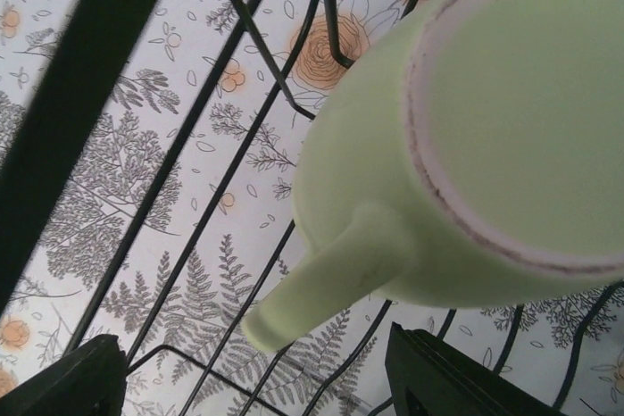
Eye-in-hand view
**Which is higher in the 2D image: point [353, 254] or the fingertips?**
point [353, 254]

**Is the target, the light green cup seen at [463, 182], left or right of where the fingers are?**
right

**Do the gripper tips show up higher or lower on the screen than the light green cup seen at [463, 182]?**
lower

